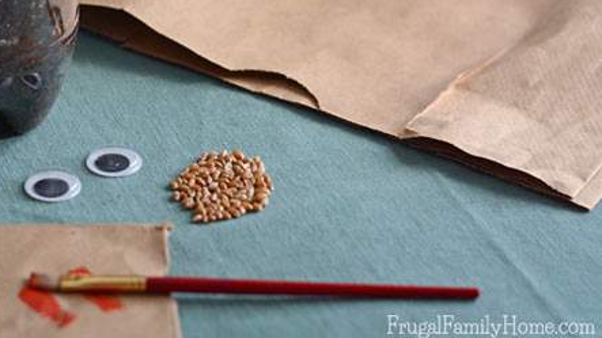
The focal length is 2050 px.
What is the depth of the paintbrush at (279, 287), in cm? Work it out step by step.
Edges: (26, 282), (479, 290)
True size across the view ≈ 18.0 cm
Size in pixels = √((479 - 26)² + (290 - 282)²) = 453 px
Distance from the camera = focal length × true size / size in pixels = 2050 × 18.0 / 453 = 81.5 cm
